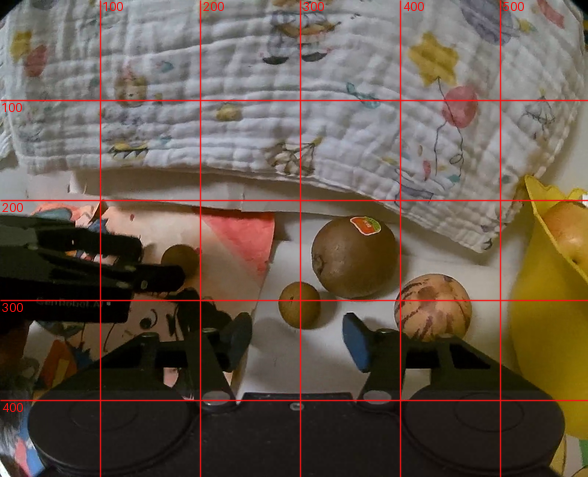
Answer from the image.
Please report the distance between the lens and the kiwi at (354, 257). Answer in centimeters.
The depth is 17.1 centimeters.

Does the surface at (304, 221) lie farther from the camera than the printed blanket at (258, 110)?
Yes

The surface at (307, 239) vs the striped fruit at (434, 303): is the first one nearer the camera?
No

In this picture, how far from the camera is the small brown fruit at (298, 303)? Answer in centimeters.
The camera is 16.5 centimeters from the small brown fruit at (298, 303).

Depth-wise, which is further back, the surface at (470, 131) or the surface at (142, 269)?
The farther one is the surface at (142, 269).

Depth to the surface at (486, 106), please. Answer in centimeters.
11.4 centimeters, roughly.

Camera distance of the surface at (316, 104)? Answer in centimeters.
14.1 centimeters from the camera.

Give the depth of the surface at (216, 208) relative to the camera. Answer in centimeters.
Estimated at 23.4 centimeters.

